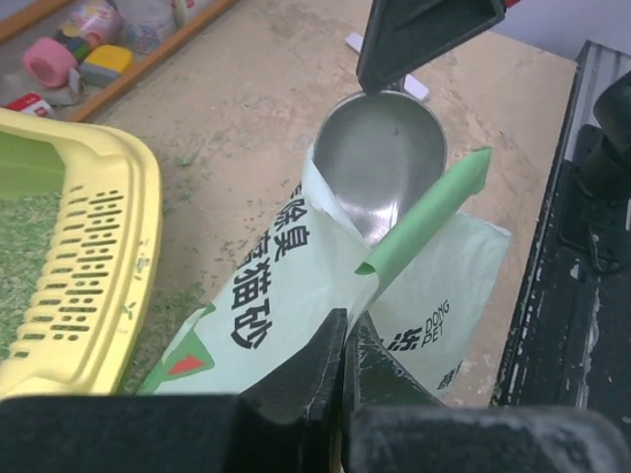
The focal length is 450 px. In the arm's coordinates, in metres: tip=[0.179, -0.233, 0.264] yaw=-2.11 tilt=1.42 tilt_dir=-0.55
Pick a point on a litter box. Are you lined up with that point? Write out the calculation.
Litter box: at (83, 319)
Going straight down, the gripper lands at: (330, 447)
Offset right in the image ≈ -0.168 m
Offset up in the image ≈ 0.061 m
Image right, in the arm's axes = (cos(yaw), sin(yaw)) = (cos(-2.11), sin(-2.11)) = (-0.513, -0.858)
Image up, in the arm's axes = (-sin(yaw), cos(yaw)) = (0.858, -0.513)
Move = offset right * image right + offset up * image up = -0.168 * (-0.513, -0.858) + 0.061 * (0.858, -0.513) = (0.139, 0.113) m
Goal = tip + move = (0.179, -0.233) + (0.139, 0.113) = (0.318, -0.120) m
Distance to move = sqrt(0.139^2 + 0.113^2) = 0.179 m
Lined up (within 0.02 m)? 0.179 >= 0.02, so no
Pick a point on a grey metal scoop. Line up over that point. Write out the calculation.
Grey metal scoop: at (380, 144)
Going straight down, the gripper lands at: (330, 447)
Offset right in the image ≈ 0.019 m
Offset up in the image ≈ 0.147 m
Image right, in the arm's axes = (cos(yaw), sin(yaw)) = (cos(-2.11), sin(-2.11)) = (-0.513, -0.858)
Image up, in the arm's axes = (-sin(yaw), cos(yaw)) = (0.858, -0.513)
Move = offset right * image right + offset up * image up = 0.019 * (-0.513, -0.858) + 0.147 * (0.858, -0.513) = (0.116, -0.092) m
Goal = tip + move = (0.179, -0.233) + (0.116, -0.092) = (0.295, -0.325) m
Distance to move = sqrt(0.116^2 + (-0.092)^2) = 0.148 m
Lined up already (within 0.02 m)? 0.148 >= 0.02, so no
